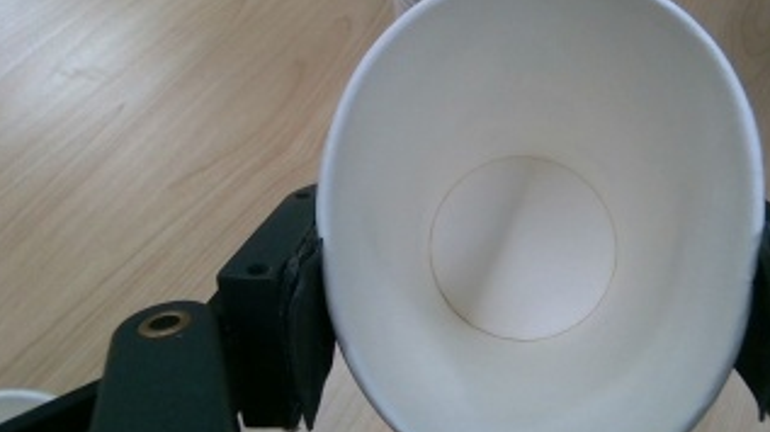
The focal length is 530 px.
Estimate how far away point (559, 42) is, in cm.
9.8
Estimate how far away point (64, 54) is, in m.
0.290
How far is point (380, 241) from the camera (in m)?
0.100
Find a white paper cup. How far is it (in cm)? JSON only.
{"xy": [540, 202], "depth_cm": 13.5}
